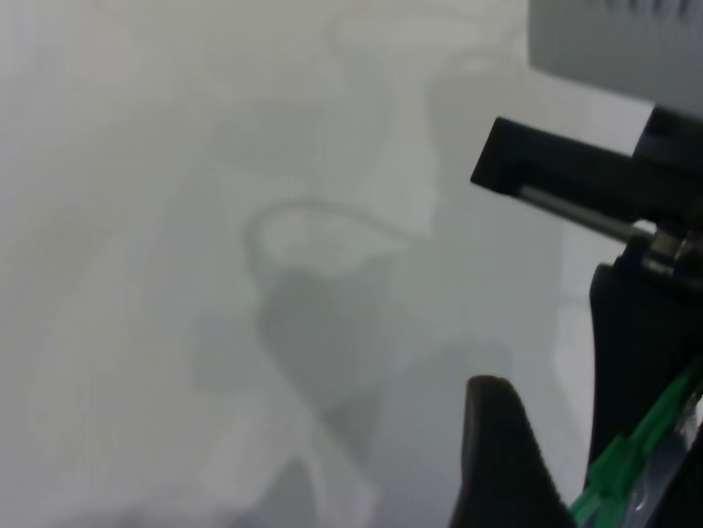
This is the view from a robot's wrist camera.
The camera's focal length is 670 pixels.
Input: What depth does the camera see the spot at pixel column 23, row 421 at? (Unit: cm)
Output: 20.9 cm.
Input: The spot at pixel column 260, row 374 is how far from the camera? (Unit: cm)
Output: 23.0 cm.
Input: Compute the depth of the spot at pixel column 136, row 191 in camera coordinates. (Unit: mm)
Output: 255 mm.
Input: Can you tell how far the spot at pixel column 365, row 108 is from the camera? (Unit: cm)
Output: 30.6 cm.
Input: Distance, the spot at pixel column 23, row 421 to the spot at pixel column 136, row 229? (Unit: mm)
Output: 76 mm.
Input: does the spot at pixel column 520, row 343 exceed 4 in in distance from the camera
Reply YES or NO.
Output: YES.
